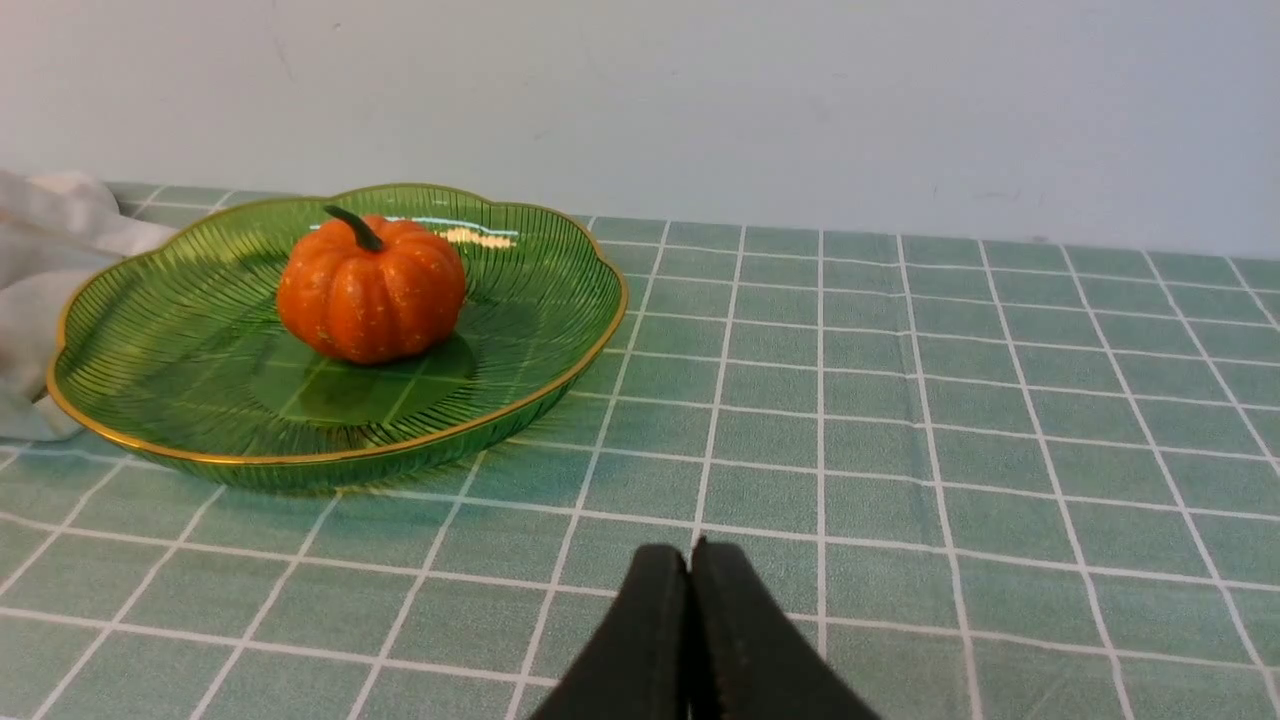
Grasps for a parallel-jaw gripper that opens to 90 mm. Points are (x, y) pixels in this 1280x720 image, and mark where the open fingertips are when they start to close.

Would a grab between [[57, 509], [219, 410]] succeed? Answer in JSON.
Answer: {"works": true}

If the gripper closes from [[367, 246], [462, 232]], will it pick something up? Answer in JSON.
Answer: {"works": false, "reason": "slips"}

